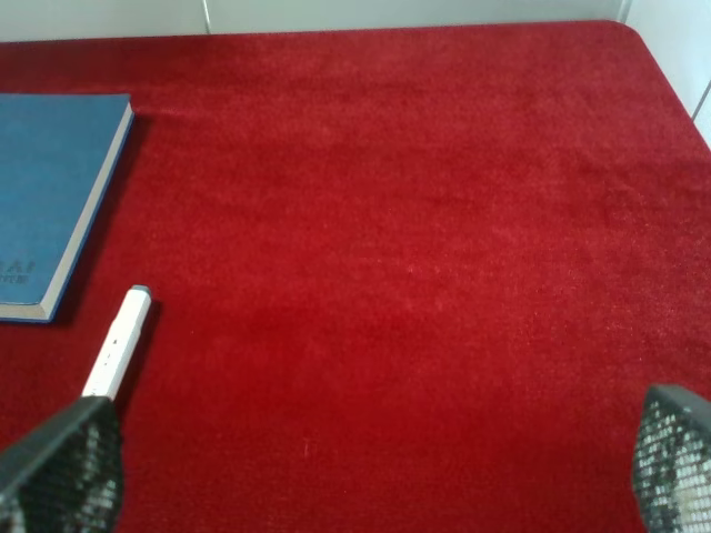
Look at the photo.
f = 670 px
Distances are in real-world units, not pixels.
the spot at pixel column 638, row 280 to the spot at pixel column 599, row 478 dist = 13.9 cm.
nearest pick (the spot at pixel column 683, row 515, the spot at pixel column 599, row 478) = The spot at pixel column 683, row 515.
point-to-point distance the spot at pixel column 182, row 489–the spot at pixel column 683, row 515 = 28.9 cm.
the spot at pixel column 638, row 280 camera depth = 42.4 cm.
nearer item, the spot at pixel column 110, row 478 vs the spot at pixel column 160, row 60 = The spot at pixel column 110, row 478.
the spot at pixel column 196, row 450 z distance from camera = 36.0 cm.
